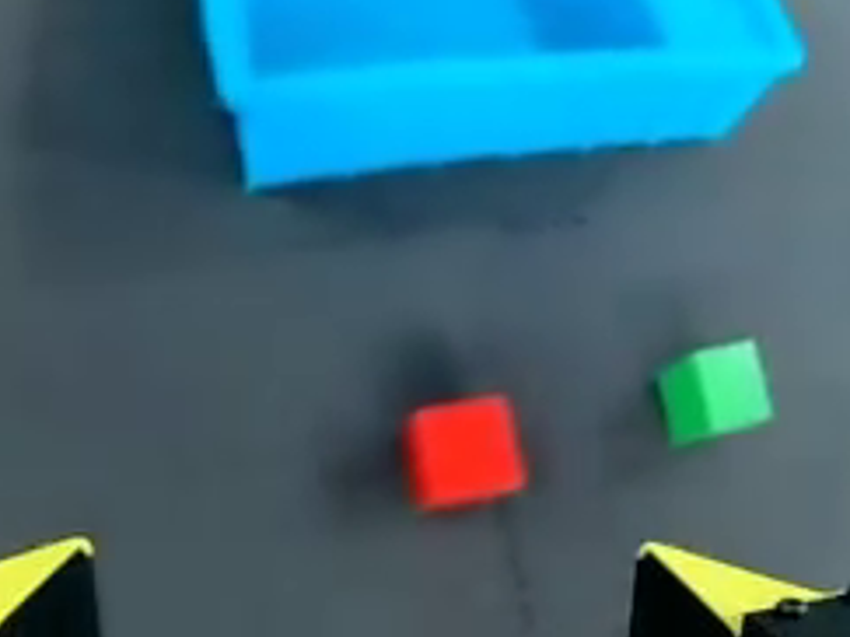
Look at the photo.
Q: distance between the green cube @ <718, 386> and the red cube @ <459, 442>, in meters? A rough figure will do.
0.10 meters

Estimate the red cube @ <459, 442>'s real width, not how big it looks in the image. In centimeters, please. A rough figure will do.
3 centimeters

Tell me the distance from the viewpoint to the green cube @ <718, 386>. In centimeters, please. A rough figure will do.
24 centimeters

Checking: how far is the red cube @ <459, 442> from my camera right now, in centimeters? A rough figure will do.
23 centimeters

